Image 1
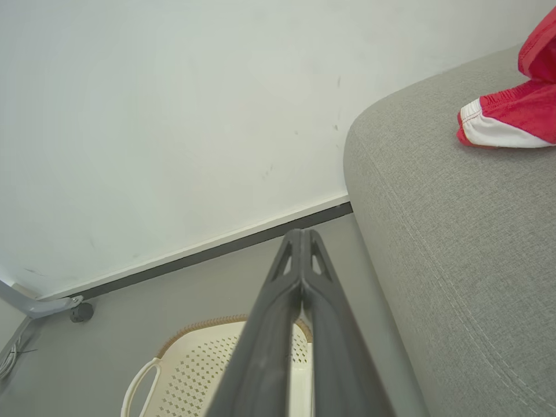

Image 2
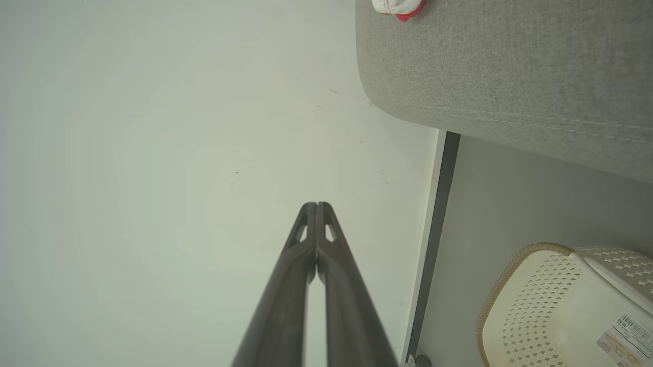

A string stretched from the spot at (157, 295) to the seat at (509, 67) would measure ninety-five centimetres.
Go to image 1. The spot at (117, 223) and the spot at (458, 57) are ninety-five centimetres apart.
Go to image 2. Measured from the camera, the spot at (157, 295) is seventy-five centimetres away.
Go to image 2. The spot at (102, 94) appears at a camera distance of fifty-two centimetres.
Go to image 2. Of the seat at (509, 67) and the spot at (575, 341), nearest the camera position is the seat at (509, 67).
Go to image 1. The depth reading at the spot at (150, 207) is eighty-one centimetres.
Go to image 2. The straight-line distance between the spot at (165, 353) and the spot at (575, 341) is one hundred sixteen centimetres.
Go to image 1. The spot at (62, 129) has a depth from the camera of sixty-nine centimetres.
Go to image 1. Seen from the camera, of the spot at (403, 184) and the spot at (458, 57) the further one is the spot at (458, 57).
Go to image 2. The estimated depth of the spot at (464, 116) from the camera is twenty-two centimetres.
